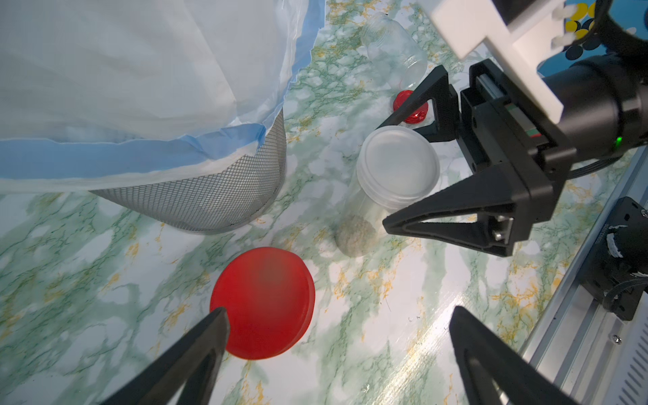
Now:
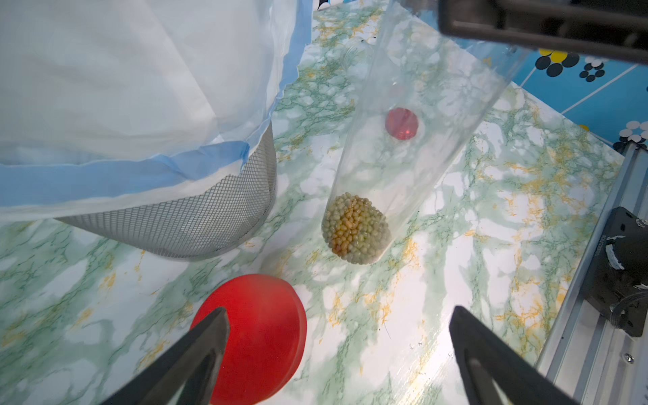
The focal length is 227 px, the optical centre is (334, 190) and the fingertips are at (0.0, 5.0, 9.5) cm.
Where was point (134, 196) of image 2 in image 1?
[163, 172]
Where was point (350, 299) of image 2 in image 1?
[354, 275]
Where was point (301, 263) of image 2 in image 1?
[309, 240]
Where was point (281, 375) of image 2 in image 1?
[292, 335]
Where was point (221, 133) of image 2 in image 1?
[238, 116]
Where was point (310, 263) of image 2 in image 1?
[317, 240]
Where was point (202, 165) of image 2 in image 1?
[222, 146]
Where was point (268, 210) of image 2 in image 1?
[278, 189]
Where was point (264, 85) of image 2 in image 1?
[278, 69]
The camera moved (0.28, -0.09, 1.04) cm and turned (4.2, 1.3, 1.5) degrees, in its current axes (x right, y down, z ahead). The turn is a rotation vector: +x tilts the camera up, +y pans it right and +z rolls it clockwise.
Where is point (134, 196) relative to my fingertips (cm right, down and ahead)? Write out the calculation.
Same point in image 1: (163, 172)
Lens distortion: small
Corrected for the turn = (163, 172) rotated by (-4.2, -1.3, -1.5) degrees = (155, 193)
Shift in x = 155 - 134 = 21 px
Pixels from centre = 155 - 334 = -179 px
Depth = (focal length * move right - pixels from centre * move ahead) / shift = (227 * 0.28 - (-179) * 1.04) / 21 = (63.56 - (-186.16)) / 21 = 249.72 / 21 = 11.9 cm
Right of the camera = (x - centre x) * depth / focal length = (134 - 334) * 11.9 / 227 = -10.5 cm
Down from the camera = (y - centre y) * depth / focal length = (196 - 190) * 11.9 / 227 = 0.3 cm
Offset = (right, down, depth) - fingertips = (-10.5, 0.3, 11.9) - (0.0, 5.0, 9.5) = (-10.5, -4.7, 2.4) cm
Between the fingers? no
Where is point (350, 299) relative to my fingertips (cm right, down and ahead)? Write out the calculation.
Same point in image 1: (354, 275)
Lens distortion: small
Corrected for the turn = (354, 275) rotated by (-4.2, -1.3, -1.5) degrees = (352, 294)
Shift in y = 294 - 299 = -5 px, too small to triangulate
Estimated depth ≈ 27.3 cm
Right of the camera ≈ 1.9 cm
Down from the camera ≈ 12.4 cm
Offset = (right, down, depth) - fingertips = (1.9, 12.4, 27.3) - (0.0, 5.0, 9.5) = (1.9, 7.4, 17.8) cm
Between the fingers? no
